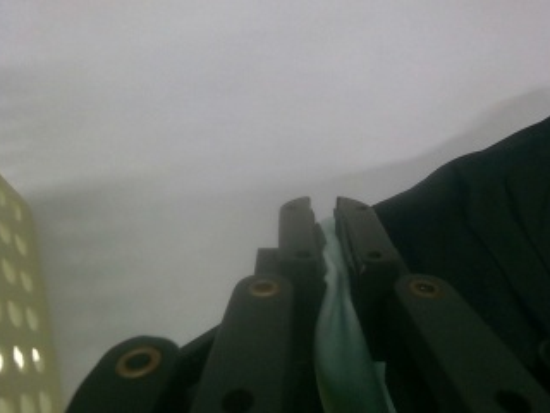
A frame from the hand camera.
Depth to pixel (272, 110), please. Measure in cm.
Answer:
around 22.3 cm
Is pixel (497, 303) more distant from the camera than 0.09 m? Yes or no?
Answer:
yes
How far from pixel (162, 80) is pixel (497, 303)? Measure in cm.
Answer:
around 21.8 cm
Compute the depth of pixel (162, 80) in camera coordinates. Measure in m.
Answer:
around 0.216 m
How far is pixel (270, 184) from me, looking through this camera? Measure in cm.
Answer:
around 20.5 cm
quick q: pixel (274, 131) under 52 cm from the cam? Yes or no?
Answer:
yes
